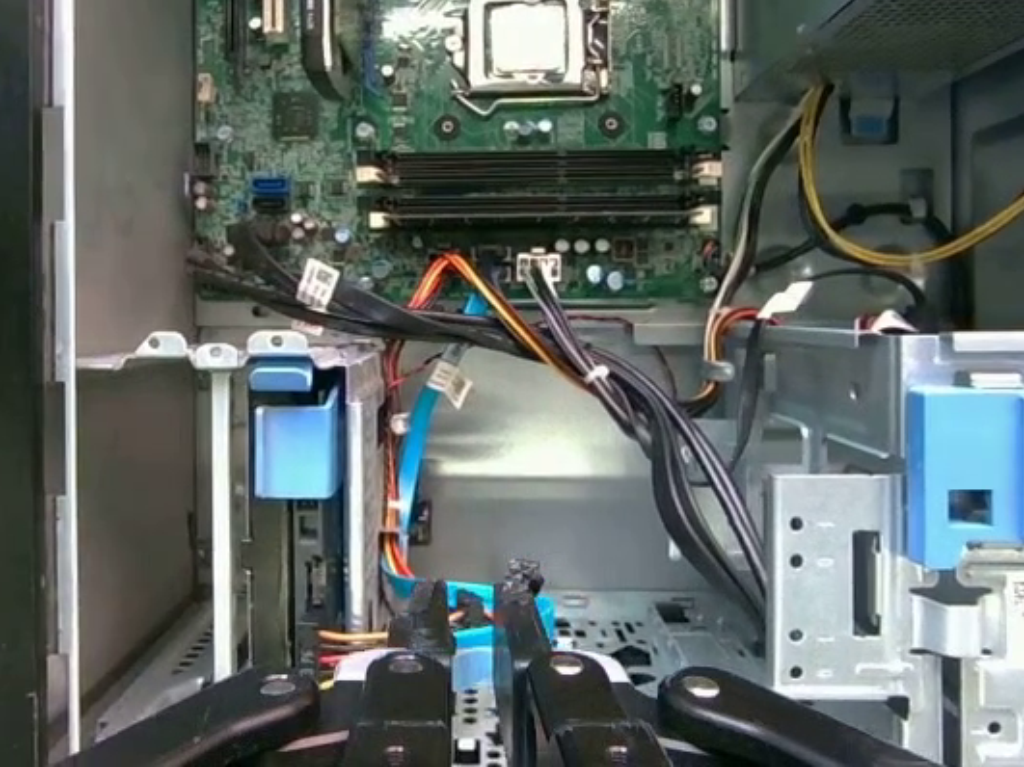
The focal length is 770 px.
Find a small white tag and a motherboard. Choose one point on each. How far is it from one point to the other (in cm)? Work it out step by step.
Small white tag: pixel (321, 280), depth: about 28.6 cm
Motherboard: pixel (458, 35), depth: about 35.6 cm
Offset in the image plane: about 12.9 cm
Depth offset = 35.6 - 28.6 = 7.0 cm
Straight-line distance = sqrt(offset in the image plane^2 + depth offset^2) = sqrt(12.9^2 + 7.0^2) = 14.7 cm
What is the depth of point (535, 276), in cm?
32.2
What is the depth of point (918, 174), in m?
0.352
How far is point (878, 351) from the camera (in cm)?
21.5
